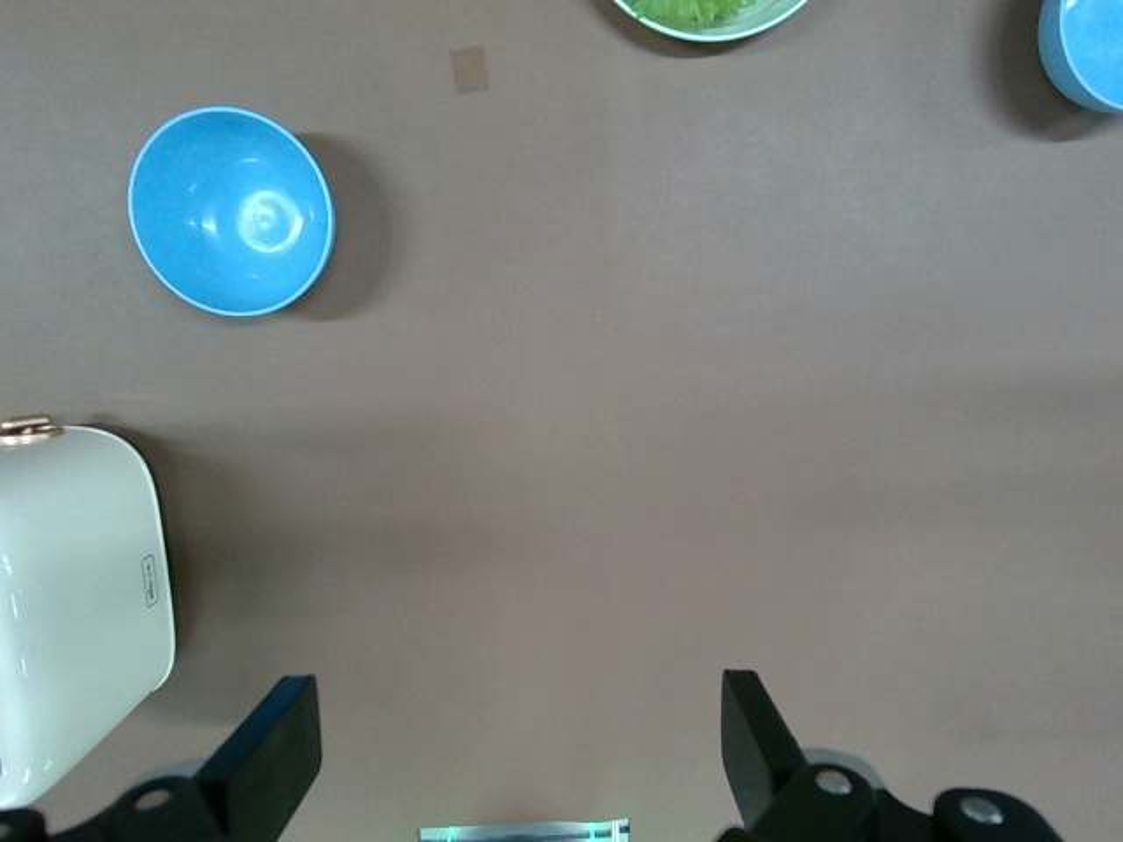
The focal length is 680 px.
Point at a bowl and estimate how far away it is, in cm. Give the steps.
Position in the image: (232, 214)
Endpoints: (231, 107), (231, 314)
Apparent span = 314 - 107 = 207 px
True span ≈ 13.5 cm
Distance from the camera = focal length · true span / apparent span = 680 · 13.5 / 207 = 44.3 cm
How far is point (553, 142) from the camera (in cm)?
49.5
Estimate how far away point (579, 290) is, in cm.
51.9
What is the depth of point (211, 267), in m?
0.486
